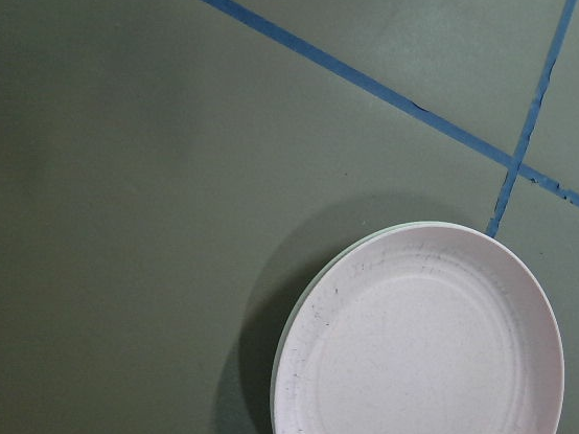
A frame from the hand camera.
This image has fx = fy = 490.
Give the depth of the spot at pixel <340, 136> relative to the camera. About 34.9 cm.
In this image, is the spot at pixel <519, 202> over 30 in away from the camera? Nope.
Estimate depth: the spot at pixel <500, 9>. 38.8 cm or so.
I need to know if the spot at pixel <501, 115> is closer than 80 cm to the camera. Yep.
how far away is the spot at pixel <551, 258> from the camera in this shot Somewhere near 40.5 cm.
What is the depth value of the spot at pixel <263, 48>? Roughly 33.3 cm from the viewpoint.
